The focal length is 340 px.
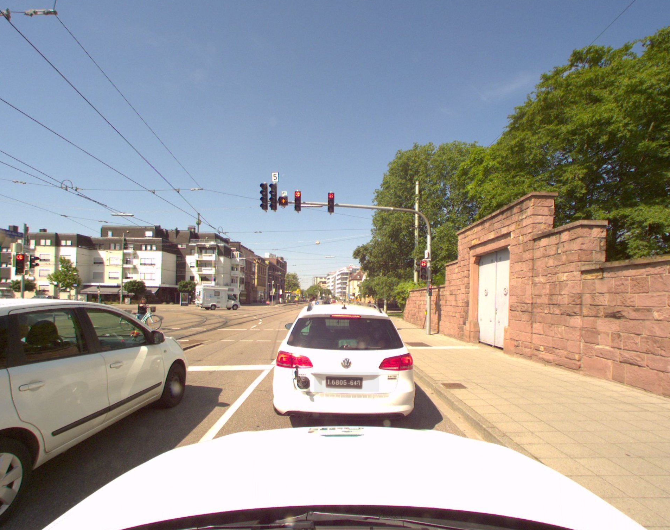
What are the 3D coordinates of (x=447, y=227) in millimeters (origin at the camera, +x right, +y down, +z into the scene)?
(6520, -2101, 20240)

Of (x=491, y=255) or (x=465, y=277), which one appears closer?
(x=491, y=255)

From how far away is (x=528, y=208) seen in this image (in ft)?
27.1

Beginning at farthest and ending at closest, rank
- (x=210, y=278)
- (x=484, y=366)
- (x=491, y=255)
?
1. (x=210, y=278)
2. (x=491, y=255)
3. (x=484, y=366)

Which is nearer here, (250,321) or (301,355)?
(301,355)

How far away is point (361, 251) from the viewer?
92.8ft

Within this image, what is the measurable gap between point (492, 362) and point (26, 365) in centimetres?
783

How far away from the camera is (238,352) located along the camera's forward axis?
9381 millimetres

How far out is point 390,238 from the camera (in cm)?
2486

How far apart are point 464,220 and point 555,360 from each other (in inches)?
715

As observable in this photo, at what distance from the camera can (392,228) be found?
2379cm

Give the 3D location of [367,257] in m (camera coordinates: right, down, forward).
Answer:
(2.76, -0.55, 29.57)

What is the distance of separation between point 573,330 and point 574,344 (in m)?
0.26

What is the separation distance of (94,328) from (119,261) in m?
72.3

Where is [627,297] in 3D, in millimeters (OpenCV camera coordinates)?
(4624, 527, 5424)

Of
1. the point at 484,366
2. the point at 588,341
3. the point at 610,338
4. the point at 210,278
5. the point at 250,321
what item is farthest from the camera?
the point at 210,278

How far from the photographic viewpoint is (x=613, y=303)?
18.7 ft

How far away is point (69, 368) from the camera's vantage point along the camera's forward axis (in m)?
2.84

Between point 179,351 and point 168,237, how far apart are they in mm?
74956

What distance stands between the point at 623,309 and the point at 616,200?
9116mm

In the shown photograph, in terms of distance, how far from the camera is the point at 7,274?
202ft

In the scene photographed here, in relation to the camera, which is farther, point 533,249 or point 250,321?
point 250,321

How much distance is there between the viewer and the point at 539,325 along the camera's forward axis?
7604 millimetres
